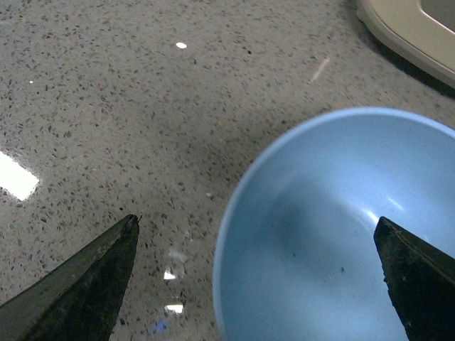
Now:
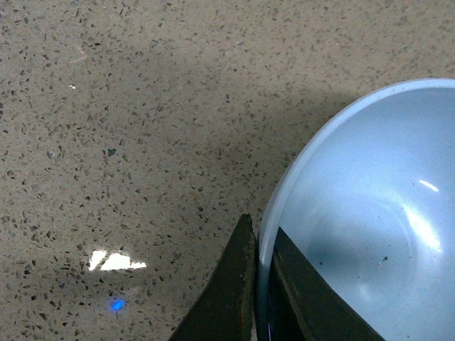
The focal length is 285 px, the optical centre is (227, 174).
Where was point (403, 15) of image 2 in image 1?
out of view
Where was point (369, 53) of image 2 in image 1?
out of view
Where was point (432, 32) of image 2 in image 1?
out of view
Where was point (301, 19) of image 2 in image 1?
out of view
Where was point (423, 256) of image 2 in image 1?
out of view
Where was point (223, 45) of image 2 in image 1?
out of view
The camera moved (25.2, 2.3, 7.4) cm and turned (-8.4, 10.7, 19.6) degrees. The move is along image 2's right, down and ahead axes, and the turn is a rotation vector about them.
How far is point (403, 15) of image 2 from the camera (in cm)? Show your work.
Match in image 1: out of view, so can't triangulate
Estimated depth ≈ 18.4 cm
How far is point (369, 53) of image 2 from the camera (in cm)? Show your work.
Match in image 1: out of view, so can't triangulate
Estimated depth ≈ 17.3 cm
